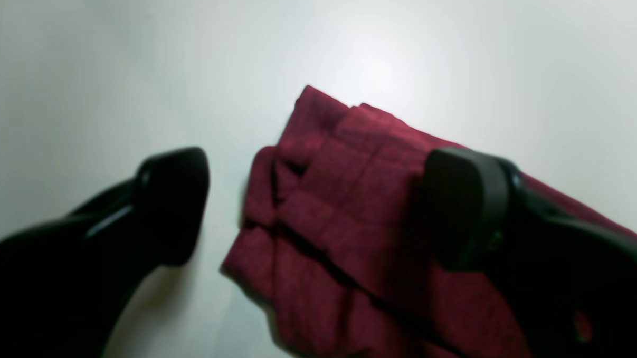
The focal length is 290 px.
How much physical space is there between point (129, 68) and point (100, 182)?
66 mm

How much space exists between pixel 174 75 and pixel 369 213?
0.439 ft

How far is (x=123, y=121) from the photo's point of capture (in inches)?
6.16

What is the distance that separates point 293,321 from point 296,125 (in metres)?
0.09

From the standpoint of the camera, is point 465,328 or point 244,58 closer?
point 465,328

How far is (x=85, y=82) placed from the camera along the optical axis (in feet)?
0.52

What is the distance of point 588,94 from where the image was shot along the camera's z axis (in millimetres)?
174

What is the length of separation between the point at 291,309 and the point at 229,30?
15.7cm

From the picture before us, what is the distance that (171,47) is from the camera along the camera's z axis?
0.17 metres

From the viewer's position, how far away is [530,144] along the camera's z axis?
6.58 inches

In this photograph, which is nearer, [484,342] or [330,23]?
[484,342]

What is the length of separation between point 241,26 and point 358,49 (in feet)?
0.23

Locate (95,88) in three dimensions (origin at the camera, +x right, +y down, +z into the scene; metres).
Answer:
(-0.124, -0.050, 0.159)

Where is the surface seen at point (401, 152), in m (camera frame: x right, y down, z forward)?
(0.032, -0.010, 0.111)

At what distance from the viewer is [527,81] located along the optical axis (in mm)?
173

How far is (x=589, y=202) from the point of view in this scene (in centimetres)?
16.3

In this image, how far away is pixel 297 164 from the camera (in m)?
0.12

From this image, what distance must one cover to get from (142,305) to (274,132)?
0.11 meters

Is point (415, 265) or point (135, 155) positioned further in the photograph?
point (135, 155)

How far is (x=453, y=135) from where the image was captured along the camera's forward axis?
16.5 centimetres

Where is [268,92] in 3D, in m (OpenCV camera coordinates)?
(-0.028, -0.049, 0.164)
